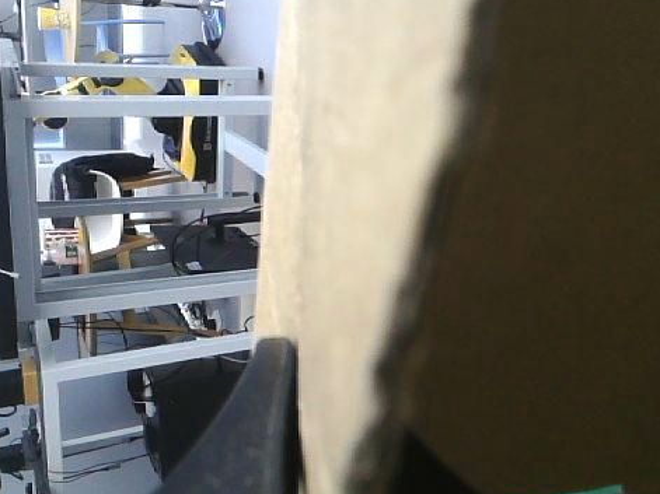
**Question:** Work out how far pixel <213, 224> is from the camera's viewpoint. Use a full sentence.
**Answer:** The camera sees pixel <213, 224> at a depth of 281 centimetres.

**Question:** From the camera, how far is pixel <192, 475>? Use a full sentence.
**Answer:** The photo places pixel <192, 475> at a depth of 8 centimetres.

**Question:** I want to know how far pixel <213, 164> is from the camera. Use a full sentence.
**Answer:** The estimated depth of pixel <213, 164> from the camera is 363 centimetres.

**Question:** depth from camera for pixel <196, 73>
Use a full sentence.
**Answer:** Pixel <196, 73> is at a depth of 315 centimetres.

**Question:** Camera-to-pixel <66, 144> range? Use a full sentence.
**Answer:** Pixel <66, 144> sits 520 centimetres from the camera.

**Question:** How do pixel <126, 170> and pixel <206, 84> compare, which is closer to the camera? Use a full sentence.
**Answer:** Of the two, pixel <126, 170> and pixel <206, 84>, the one nearest the camera is pixel <206, 84>.

